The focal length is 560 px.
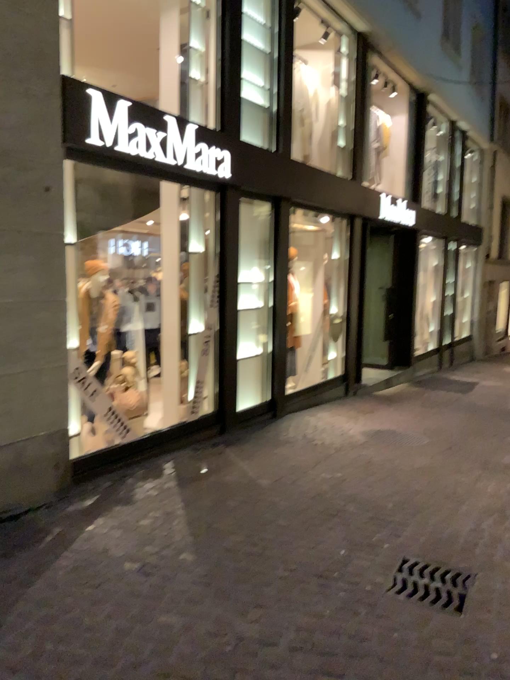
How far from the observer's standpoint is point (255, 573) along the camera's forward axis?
288 centimetres

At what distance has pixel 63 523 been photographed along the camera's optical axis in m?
3.36

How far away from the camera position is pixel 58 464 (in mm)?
3859

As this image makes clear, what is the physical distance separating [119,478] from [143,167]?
2391mm

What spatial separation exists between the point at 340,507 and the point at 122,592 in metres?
1.71

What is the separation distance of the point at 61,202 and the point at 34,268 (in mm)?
505

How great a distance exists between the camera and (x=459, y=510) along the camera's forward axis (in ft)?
12.8

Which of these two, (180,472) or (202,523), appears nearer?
(202,523)

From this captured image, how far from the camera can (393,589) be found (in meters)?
2.80

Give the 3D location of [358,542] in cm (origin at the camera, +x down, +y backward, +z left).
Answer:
(124, -334, -62)

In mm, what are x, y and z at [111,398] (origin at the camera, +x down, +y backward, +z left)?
(528, -4523, 1140)

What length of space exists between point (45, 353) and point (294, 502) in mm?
1966

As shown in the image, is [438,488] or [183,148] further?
[183,148]

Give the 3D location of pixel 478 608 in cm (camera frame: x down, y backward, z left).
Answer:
(130, -267, -106)

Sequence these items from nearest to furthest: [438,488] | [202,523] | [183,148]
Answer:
1. [202,523]
2. [438,488]
3. [183,148]

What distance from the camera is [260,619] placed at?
2475mm

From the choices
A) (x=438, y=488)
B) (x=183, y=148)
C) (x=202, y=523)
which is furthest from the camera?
(x=183, y=148)

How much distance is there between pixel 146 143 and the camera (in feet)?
14.4

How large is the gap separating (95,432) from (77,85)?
253 centimetres

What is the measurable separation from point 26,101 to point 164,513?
271 cm

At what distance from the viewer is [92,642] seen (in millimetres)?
2260

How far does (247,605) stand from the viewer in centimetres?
258
